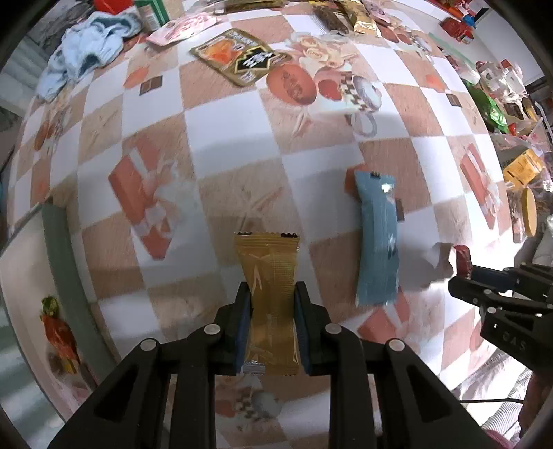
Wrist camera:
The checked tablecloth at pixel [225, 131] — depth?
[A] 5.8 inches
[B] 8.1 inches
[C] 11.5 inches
A
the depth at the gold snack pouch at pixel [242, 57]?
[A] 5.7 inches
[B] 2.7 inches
A
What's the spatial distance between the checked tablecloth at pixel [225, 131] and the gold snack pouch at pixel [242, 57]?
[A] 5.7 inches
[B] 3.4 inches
B
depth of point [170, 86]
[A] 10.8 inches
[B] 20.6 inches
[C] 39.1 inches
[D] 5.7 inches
D
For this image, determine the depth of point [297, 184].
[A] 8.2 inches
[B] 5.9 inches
B
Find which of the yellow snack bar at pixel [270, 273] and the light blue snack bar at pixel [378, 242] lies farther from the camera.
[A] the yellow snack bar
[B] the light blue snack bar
B
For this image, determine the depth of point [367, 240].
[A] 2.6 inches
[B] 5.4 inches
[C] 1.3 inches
B
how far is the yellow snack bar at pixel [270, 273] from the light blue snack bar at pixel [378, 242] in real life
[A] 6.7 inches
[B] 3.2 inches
B
